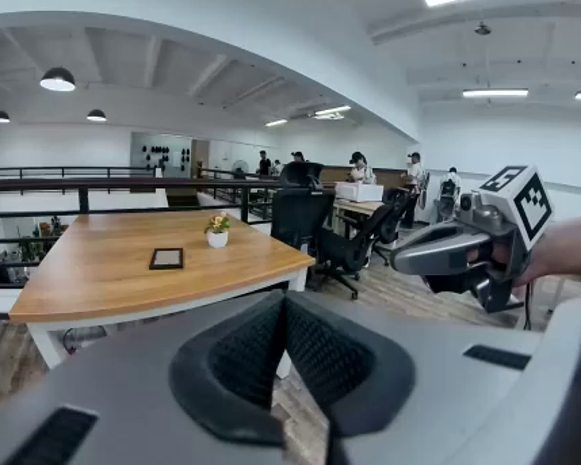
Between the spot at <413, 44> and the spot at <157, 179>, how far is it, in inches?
164 in
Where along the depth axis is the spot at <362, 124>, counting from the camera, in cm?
491 cm
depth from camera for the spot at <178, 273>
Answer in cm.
62 cm
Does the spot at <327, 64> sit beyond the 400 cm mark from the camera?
no
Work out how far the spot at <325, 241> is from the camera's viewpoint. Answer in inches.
71 in
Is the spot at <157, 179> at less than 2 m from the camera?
yes
